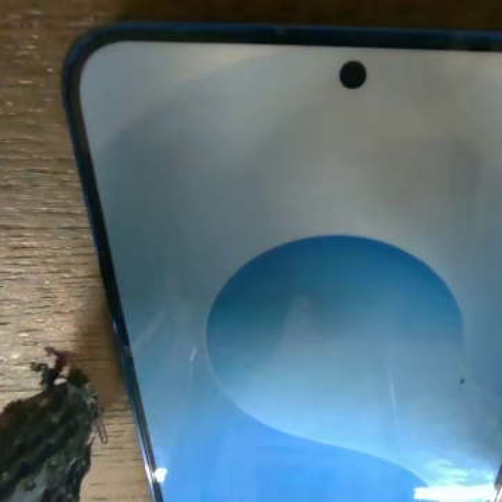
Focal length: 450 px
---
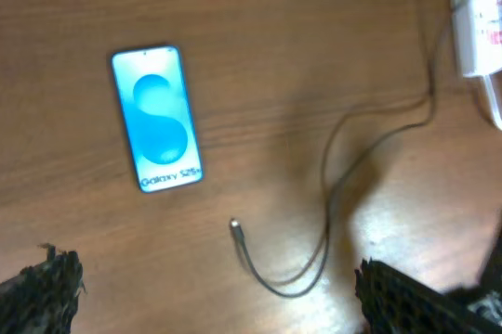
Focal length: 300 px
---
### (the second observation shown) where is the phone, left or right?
Left.

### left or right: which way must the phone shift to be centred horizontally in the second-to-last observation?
Left.

